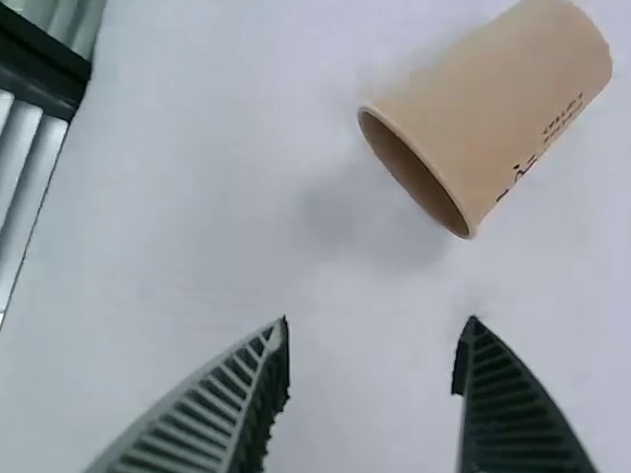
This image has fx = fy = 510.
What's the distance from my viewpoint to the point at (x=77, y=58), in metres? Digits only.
0.286
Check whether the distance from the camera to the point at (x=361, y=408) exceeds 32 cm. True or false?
False.
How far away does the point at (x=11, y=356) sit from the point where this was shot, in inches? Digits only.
11.7
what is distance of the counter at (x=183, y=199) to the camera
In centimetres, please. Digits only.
27.3
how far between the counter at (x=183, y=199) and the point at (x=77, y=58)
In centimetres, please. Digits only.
10.1
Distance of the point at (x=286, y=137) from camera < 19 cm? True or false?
False.
